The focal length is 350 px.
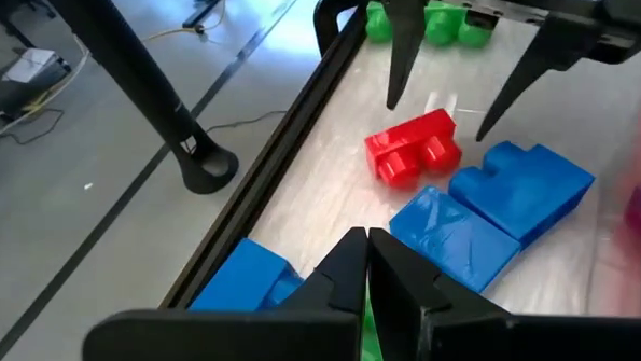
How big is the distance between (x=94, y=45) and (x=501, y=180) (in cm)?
119.8

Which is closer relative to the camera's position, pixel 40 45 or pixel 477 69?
pixel 477 69

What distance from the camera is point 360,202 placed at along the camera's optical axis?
26.1 cm

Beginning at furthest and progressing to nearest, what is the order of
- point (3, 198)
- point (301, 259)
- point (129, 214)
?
point (3, 198), point (129, 214), point (301, 259)

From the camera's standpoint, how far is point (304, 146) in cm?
30.9

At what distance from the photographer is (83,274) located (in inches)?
54.87

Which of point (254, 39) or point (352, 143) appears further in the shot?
point (254, 39)

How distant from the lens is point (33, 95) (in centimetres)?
243.3

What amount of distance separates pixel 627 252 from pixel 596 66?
173mm

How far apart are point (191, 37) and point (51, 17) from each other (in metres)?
2.039

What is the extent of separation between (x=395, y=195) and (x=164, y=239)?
1343 mm

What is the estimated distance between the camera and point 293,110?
0.316 meters

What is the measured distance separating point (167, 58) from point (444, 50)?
2300mm

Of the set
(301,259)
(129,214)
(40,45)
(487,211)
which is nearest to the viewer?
(487,211)

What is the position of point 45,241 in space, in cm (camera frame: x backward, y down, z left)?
(-156.1, 27.7, 123.5)

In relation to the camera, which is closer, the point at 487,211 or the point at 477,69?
the point at 487,211

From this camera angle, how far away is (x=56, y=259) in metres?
1.481

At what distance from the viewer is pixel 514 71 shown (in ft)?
0.677

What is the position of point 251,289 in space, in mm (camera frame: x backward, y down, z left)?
(-203, 64, 40)

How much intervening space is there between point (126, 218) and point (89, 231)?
181 millimetres

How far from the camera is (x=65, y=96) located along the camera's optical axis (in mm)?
2353

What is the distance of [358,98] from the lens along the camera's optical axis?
331 millimetres

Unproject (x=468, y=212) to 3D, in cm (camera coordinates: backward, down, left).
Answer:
(-20.1, 1.9, -8.6)
